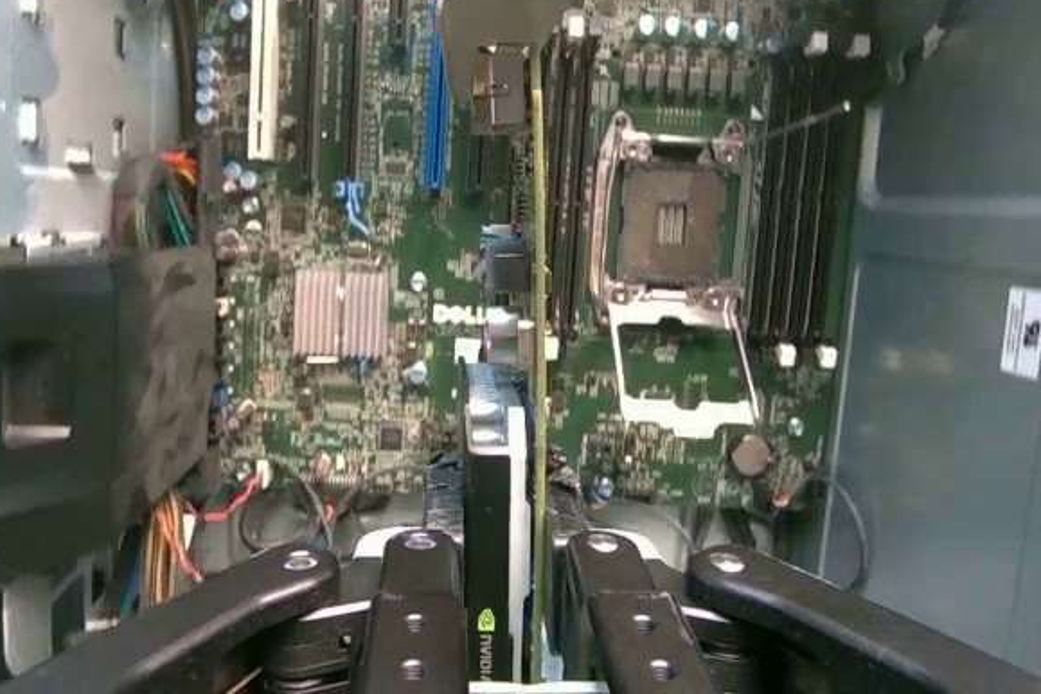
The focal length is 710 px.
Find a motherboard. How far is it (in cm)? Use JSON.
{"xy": [703, 78], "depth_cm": 33.6}
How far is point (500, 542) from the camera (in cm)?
12.2
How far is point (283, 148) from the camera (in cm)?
33.8
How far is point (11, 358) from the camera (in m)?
0.207
